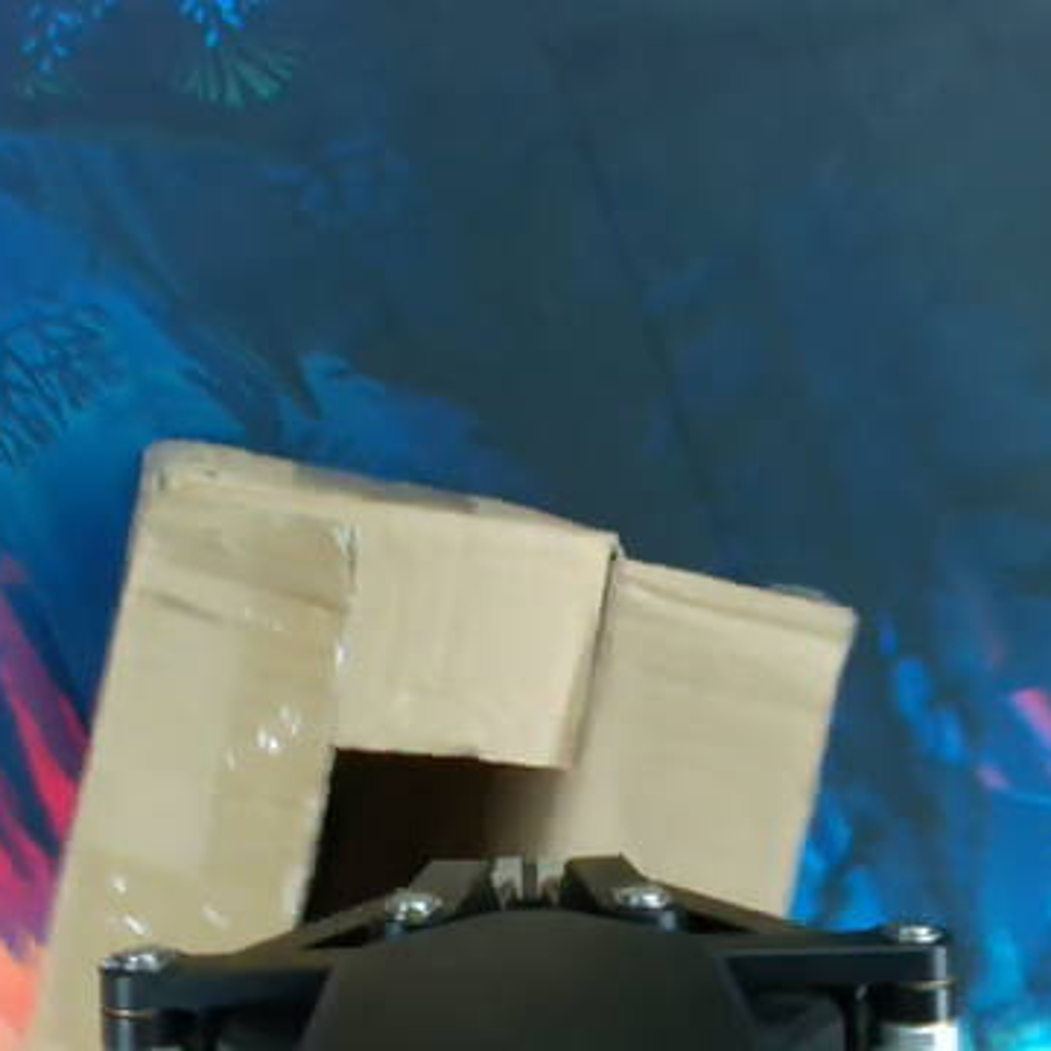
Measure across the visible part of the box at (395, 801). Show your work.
Actual size ~ 16.0 cm
Edges: (96, 741), (791, 881)
Size in the image = sqrt((791 - 96)**2 + (881 - 741)**2) = 709 px
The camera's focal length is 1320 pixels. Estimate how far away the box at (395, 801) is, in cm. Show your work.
Depth = focal length * actual size / size in the image = 1320 * 16.0 / 709 = 29.8 cm
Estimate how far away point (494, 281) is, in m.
0.44
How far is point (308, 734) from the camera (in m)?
0.26
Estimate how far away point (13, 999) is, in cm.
42.0
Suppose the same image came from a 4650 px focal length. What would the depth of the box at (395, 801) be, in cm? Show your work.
Depth = focal length * actual size / size in the image = 4650 * 16.0 / 709 = 104.9 cm
